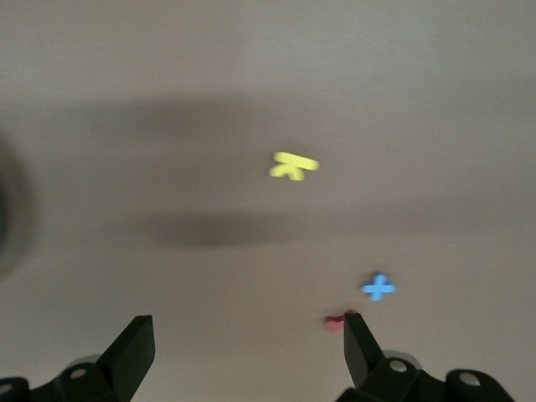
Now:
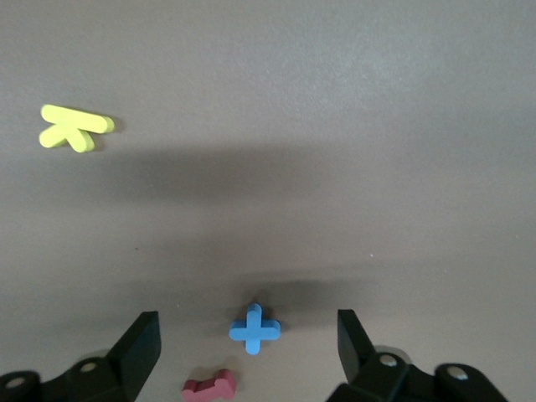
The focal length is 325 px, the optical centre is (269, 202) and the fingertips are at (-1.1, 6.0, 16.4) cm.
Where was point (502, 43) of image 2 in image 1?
out of view
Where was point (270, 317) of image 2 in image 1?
[388, 279]
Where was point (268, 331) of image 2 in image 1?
[387, 287]
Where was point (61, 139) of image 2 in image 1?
[283, 173]
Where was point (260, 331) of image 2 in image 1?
[382, 287]
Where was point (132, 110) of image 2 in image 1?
[330, 155]
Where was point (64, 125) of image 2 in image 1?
[287, 164]
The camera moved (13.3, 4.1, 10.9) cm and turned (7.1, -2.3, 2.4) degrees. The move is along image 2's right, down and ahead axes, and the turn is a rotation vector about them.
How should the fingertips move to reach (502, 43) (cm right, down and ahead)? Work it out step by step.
Match in image 1: out of view, so can't triangulate
Estimated depth ≈ 15.7 cm
Right of the camera = (x − centre x) × depth / focal length = (502 − 269) × 15.7 / 325 = 11.3 cm
Down from the camera = (y − centre y) × depth / focal length = (43 − 202) × 15.7 / 325 = -7.7 cm
Offset = (right, down, depth) − fingertips = (11.3, -7.7, 15.7) − (-1.1, 6.0, 16.4) = (12.4, -13.7, -0.7) cm
Between the fingers? no
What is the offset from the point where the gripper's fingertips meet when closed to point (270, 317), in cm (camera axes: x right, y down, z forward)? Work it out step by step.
Match in image 1: (388, 279)
Lens distortion: small
With the camera's turn undone = (388, 279) rotated by (-7.1, 2.3, -2.4) degrees = (412, 319)
Parallax in x = 412 − 270 = 142 px
Pixels from centre = 412 − 269 = 143 px
Depth = (focal length × move right − pixels from centre × move ahead) / parallax = (325 × 13.3 − 143 × 10.9) / 142 = (4322.5 − 1558.7) / 142 = 2763.8 / 142 = 19.5 cm
Right of the camera = (x − centre x) × depth / focal length = (270 − 269) × 19.5 / 325 = 0.1 cm
Down from the camera = (y − centre y) × depth / focal length = (317 − 202) × 19.5 / 325 = 6.9 cm
Offset = (right, down, depth) − fingertips = (0.1, 6.9, 19.5) − (-1.1, 6.0, 16.4) = (1.2, 0.9, 3.1) cm
Between the fingers? no
